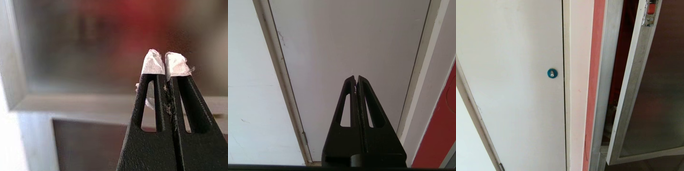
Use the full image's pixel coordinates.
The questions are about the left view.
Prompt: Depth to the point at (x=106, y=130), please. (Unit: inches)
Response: 19 inches

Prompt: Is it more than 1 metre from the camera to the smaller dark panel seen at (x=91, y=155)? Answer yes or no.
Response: no

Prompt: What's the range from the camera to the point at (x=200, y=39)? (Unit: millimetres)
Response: 345 millimetres

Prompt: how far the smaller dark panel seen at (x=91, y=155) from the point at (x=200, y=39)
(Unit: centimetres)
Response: 33 centimetres

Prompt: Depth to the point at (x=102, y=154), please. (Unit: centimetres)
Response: 51 centimetres

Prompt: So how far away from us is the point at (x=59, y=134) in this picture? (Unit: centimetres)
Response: 50 centimetres

